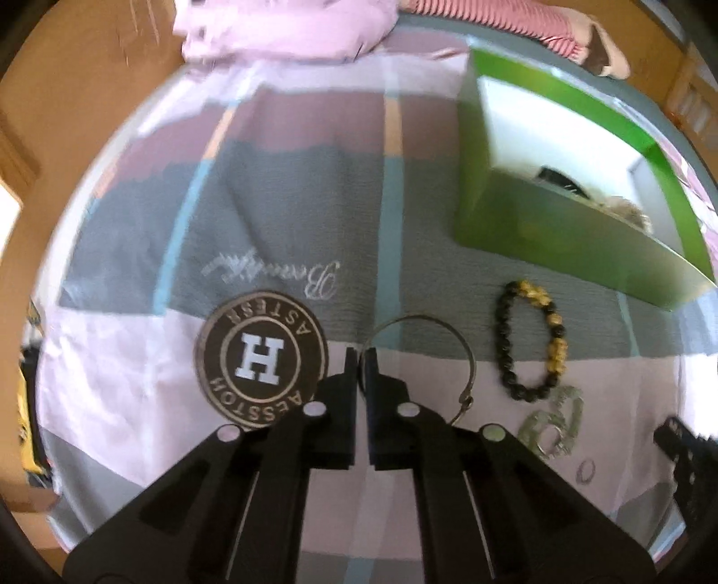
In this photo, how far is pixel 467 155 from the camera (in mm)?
172

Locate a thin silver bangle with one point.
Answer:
[453,335]

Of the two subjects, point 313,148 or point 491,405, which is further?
point 313,148

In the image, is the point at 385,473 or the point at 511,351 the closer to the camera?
the point at 385,473

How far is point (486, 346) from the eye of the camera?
0.480ft

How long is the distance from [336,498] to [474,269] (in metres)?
0.16

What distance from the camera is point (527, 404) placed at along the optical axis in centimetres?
13.1

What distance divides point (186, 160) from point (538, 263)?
0.33 meters

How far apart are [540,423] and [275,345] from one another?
16.6 cm

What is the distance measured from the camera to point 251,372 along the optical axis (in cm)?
14.4

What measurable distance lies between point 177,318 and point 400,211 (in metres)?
0.16

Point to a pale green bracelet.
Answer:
[554, 422]

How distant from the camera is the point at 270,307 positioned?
15.8 centimetres

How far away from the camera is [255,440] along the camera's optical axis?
0.07 meters

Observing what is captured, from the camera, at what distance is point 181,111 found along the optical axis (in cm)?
27.4

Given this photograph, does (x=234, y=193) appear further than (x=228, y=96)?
No

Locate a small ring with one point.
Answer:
[586, 471]

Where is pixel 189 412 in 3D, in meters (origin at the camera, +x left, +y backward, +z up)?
(0.102, -0.130, -0.076)

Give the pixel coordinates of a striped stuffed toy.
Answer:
[515, 22]

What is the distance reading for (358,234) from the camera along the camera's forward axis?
0.18 m

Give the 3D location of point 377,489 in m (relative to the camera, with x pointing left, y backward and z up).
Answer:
(-0.010, -0.118, -0.109)

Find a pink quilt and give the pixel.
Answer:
[287,27]
